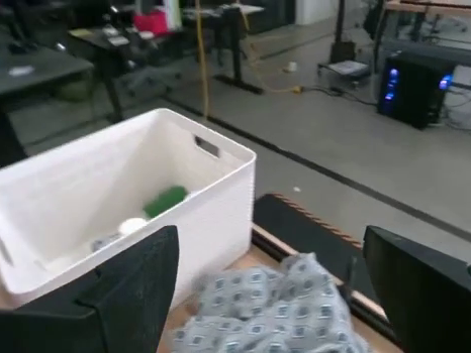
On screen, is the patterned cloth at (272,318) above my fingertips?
no
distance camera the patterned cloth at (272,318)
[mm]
436 mm
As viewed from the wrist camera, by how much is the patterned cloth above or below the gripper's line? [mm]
269 mm down
